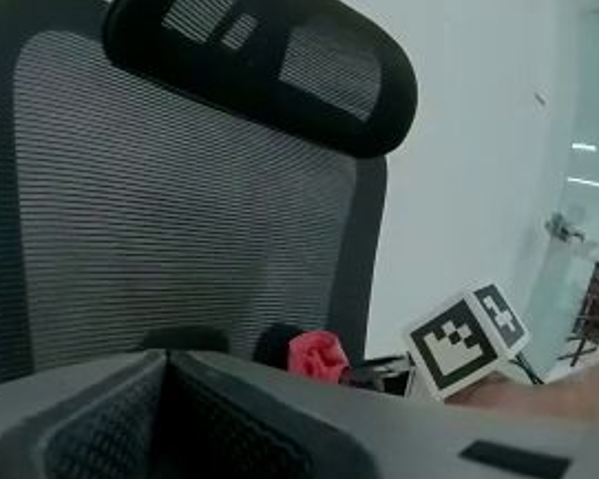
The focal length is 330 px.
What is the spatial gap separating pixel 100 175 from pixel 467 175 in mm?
1008

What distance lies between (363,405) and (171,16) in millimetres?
245

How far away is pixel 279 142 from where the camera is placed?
0.363 meters

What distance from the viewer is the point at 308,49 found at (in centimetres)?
32.5

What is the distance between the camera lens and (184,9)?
197mm

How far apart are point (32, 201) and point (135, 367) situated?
179 millimetres

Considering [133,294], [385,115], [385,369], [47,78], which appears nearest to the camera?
[47,78]

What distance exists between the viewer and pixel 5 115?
0.156 meters

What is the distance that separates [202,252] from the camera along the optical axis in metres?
0.302

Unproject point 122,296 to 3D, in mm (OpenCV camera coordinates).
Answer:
(-138, 51, 243)

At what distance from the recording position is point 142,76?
216 mm

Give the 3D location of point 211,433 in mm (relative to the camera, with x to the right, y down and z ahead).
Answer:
(-21, 56, 89)

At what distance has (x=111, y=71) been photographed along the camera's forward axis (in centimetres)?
22.0

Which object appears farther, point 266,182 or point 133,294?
point 266,182

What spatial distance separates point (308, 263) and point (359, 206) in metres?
0.128

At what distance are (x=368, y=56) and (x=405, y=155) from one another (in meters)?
0.487

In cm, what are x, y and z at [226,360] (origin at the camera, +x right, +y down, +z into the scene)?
(-2.1, 3.9, 10.5)

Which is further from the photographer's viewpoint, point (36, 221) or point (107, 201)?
point (107, 201)

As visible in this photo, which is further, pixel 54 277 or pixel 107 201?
pixel 107 201

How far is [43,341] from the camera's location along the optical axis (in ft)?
0.622

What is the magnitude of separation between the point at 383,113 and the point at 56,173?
0.353 metres

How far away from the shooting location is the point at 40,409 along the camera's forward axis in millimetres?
57

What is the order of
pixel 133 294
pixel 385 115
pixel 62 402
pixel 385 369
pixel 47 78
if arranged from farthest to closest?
pixel 385 115
pixel 385 369
pixel 133 294
pixel 47 78
pixel 62 402
